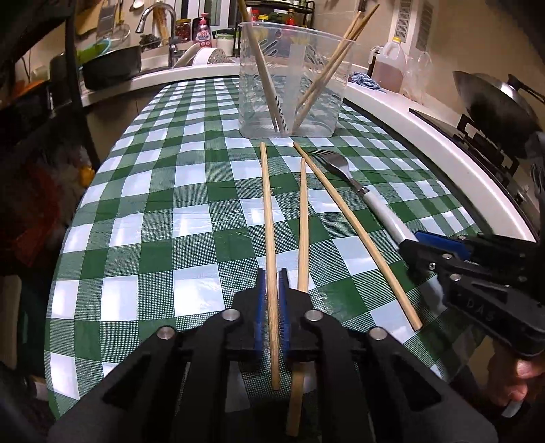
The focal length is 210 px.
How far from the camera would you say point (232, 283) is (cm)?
Point (232, 283) has a depth from the camera of 12.6 centimetres.
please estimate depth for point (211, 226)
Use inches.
From the viewpoint of this photo, point (211, 226) is 6.1 inches away.
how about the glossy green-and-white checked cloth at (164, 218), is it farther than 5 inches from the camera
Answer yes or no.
yes
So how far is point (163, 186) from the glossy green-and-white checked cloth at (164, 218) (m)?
Point (163, 186) and the glossy green-and-white checked cloth at (164, 218) are 0.042 metres apart.
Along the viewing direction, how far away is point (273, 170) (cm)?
From the viewpoint of this photo, point (273, 170) is 20.8 centimetres away.
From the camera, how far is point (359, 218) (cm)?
The estimated depth of point (359, 218) from the camera is 17.5 centimetres.
